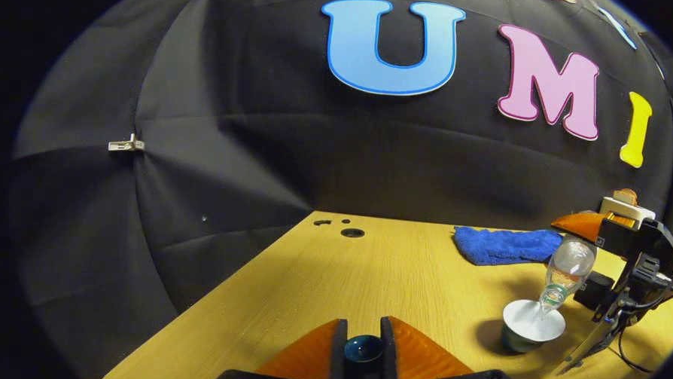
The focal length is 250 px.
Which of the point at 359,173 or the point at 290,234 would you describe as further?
the point at 359,173

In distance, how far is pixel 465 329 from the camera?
0.689ft

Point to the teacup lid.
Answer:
(363, 349)

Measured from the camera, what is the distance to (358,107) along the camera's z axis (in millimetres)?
517

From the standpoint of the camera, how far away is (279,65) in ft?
1.659

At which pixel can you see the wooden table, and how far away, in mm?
(328, 289), 313 mm

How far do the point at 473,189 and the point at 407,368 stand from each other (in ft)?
1.851

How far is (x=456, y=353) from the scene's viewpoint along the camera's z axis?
6.85 inches

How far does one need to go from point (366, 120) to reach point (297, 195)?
0.954ft

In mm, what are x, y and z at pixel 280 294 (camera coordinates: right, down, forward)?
(-79, 158, 292)

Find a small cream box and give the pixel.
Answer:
[622,207]

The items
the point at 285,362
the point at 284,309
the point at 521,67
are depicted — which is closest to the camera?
the point at 285,362

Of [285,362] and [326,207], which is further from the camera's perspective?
[326,207]

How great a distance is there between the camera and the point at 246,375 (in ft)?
0.184

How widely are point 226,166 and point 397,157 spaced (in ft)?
1.442

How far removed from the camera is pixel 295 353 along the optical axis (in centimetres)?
8.4

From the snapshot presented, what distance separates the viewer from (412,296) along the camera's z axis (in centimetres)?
29.4

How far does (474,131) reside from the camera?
0.472m

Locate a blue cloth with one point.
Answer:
[505, 244]

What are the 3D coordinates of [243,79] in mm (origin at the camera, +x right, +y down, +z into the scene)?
(-245, -326, 534)

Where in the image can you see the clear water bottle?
[566, 274]

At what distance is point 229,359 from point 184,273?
49.0 cm
